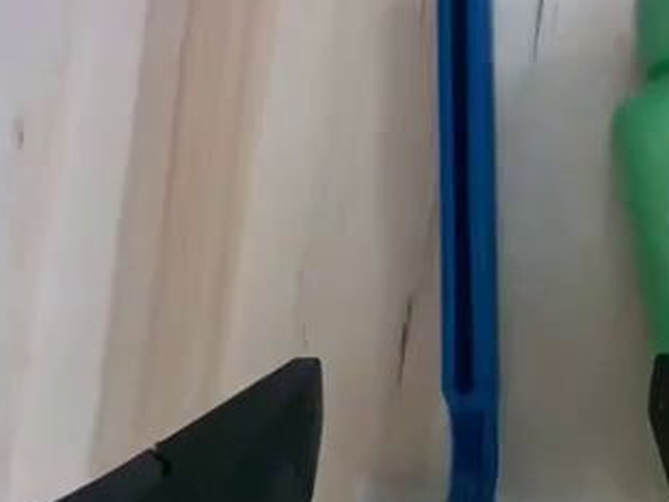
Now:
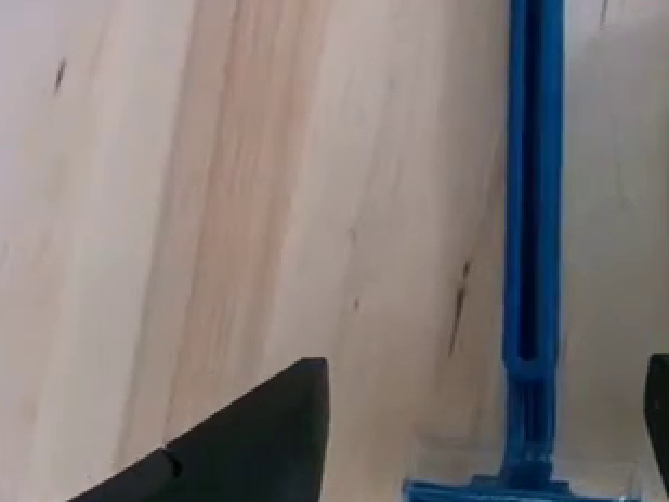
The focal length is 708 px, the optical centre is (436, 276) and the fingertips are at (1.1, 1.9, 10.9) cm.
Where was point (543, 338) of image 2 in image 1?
[479, 370]
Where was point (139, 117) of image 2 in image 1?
[96, 155]
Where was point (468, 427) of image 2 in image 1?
[413, 462]
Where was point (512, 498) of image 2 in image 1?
out of view
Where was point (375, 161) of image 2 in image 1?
[318, 197]
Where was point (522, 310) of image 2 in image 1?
[459, 346]
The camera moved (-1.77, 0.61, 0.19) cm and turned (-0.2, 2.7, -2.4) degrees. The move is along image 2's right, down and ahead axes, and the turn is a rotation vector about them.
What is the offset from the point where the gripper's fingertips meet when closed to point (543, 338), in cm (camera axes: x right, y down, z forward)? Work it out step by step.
Match in image 1: (479, 370)
Lens distortion: small
With the camera's turn undone = (479, 370) rotated by (0.2, -2.7, 2.4) degrees = (442, 368)
Parallax in x = 442 - 543 = -101 px
Pixels from centre = 442 - 436 = 6 px
Depth = (focal length * move right - pixels from centre * move ahead) / parallax = (708 * (-1.77) - 6 * 0.19) / (-101) = (-1253.16 - 1.14) / (-101) = -1254.3 / (-101) = 12.4 cm
Right of the camera = (x - centre x) * depth / focal length = (543 - 436) * 12.4 / 708 = 1.9 cm
Down from the camera = (y - centre y) * depth / focal length = (338 - 276) * 12.4 / 708 = 1.1 cm
Offset = (right, down, depth) - fingertips = (1.9, 1.1, 12.4) - (1.1, 1.9, 10.9) = (0.8, -0.8, 1.5) cm
Between the fingers? no
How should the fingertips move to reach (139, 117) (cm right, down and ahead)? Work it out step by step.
Match in image 1: (96, 155)
Lens distortion: small
With the camera's turn undone = (96, 155) rotated by (0.2, -2.7, 2.4) degrees = (59, 134)
Parallax in x = 59 - 139 = -80 px
Pixels from centre = 59 - 436 = -377 px
Depth = (focal length * move right - pixels from centre * move ahead) / parallax = (708 * (-1.77) - (-377) * 0.19) / (-80) = (-1253.16 - (-71.63)) / (-80) = -1181.53 / (-80) = 14.8 cm
Right of the camera = (x - centre x) * depth / focal length = (139 - 436) * 14.8 / 708 = -6.2 cm
Down from the camera = (y - centre y) * depth / focal length = (117 - 276) * 14.8 / 708 = -3.3 cm
Offset = (right, down, depth) - fingertips = (-6.2, -3.3, 14.8) - (1.1, 1.9, 10.9) = (-7.3, -5.2, 3.9) cm
Between the fingers? no
